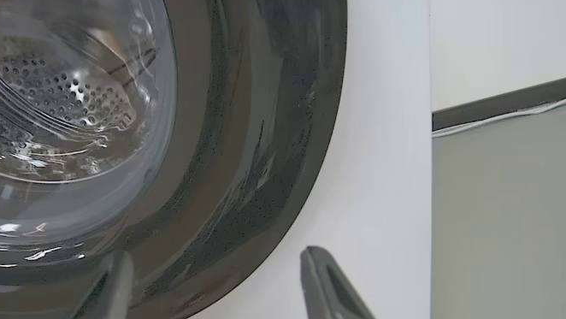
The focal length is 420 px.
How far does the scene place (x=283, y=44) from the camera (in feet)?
0.75

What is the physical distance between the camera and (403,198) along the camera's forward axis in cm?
31.9

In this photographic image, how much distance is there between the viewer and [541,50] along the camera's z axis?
69.3 cm

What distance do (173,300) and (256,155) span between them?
147 mm

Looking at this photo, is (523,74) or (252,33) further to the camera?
(523,74)

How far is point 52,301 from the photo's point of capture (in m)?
0.31

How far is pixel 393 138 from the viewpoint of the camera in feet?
0.95

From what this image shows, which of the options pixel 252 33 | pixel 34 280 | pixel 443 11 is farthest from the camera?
pixel 443 11

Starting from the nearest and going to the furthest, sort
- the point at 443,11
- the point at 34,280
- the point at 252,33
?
the point at 252,33
the point at 34,280
the point at 443,11

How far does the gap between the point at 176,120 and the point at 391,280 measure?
0.23 meters

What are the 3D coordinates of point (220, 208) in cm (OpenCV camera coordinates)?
(-4.2, 3.3, 27.9)

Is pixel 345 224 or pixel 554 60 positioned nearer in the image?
pixel 345 224

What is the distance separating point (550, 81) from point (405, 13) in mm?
592

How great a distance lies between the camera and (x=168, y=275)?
307 mm

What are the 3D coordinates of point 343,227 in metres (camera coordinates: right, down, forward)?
(0.045, 0.053, 0.327)

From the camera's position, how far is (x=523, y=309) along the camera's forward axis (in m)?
0.54

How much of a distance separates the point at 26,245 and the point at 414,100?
0.31 metres

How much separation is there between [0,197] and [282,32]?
0.27 m

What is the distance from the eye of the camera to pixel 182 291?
31.4 centimetres

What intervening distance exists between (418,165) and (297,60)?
123 mm

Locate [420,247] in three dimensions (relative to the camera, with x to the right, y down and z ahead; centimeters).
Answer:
(10.7, 7.0, 34.7)

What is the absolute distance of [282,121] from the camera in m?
0.25
